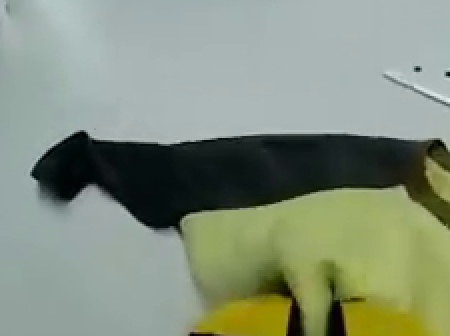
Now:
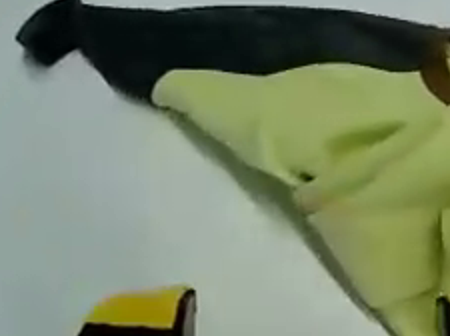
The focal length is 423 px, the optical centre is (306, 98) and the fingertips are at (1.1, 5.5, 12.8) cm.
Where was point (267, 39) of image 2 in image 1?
[268, 168]
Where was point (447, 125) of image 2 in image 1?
[432, 231]
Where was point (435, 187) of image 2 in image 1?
[429, 287]
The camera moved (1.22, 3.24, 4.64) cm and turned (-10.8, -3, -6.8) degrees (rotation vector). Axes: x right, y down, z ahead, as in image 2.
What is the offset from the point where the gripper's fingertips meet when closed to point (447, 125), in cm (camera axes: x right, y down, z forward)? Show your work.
Same point in image 1: (432, 231)
Lens distortion: too large to triangulate
Estimated depth ≈ 17.7 cm
Right of the camera ≈ 6.1 cm
Down from the camera ≈ 1.1 cm
From the fingertips = (right, down, depth) - fingertips = (6.1, 1.1, 17.7) - (1.1, 5.5, 12.8) = (5.0, -4.4, 4.9) cm
Between the fingers? no
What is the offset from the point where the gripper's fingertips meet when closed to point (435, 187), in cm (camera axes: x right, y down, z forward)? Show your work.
Same point in image 1: (429, 287)
Lens distortion: too large to triangulate
Estimated depth ≈ 17.3 cm
Right of the camera ≈ 5.5 cm
Down from the camera ≈ 3.8 cm
From the fingertips = (right, down, depth) - fingertips = (5.5, 3.8, 17.3) - (1.1, 5.5, 12.8) = (4.4, -1.7, 4.5) cm
Between the fingers? no
